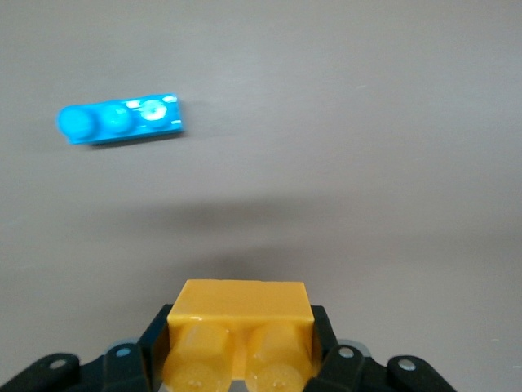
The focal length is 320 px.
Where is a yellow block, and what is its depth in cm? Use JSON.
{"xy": [238, 330], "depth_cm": 13.1}
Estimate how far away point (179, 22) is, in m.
0.300
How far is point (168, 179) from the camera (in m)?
0.321
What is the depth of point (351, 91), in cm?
33.1
